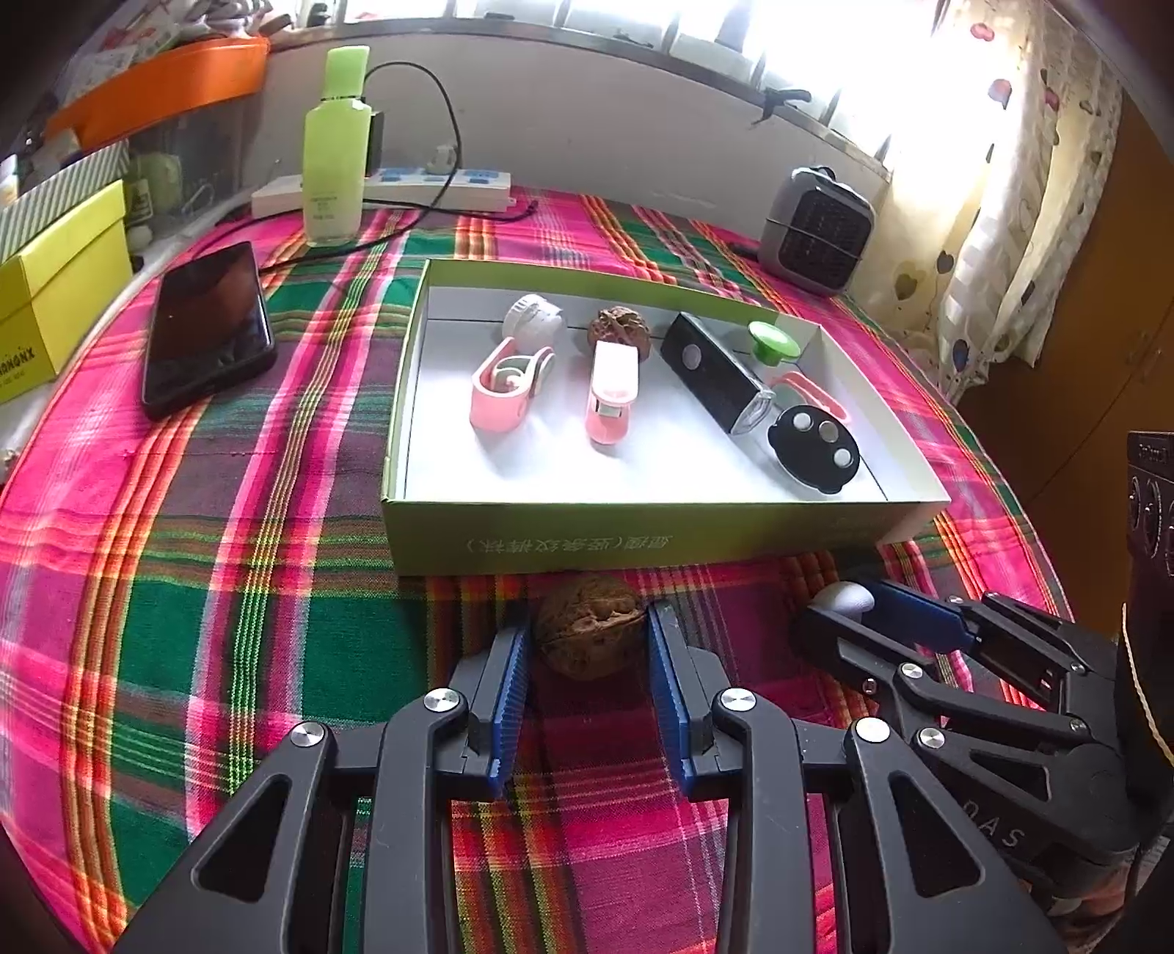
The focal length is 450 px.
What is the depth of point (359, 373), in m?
0.18
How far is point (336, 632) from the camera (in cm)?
11.2
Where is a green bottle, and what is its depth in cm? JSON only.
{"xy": [334, 147], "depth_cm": 19.7}
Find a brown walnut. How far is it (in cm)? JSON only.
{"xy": [588, 632], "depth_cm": 10.6}
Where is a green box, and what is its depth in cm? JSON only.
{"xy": [624, 529], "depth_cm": 12.4}
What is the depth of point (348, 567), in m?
0.12
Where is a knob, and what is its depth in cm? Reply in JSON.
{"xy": [852, 599], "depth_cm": 13.4}
